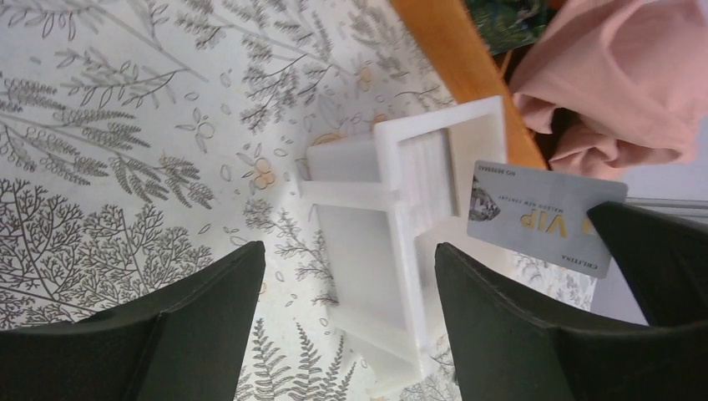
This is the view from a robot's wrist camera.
<question>Is the robot's tool lined up with the thin pale grey credit card at [532, 204], allowing 2 in of error? Answer yes or no.</question>
<answer>No.</answer>
<question>Along the approach direction, how far is the thin pale grey credit card at [532, 204] past the fingertips? In inches, please. A rough figure will do. Just the number.</question>
<answer>2</answer>
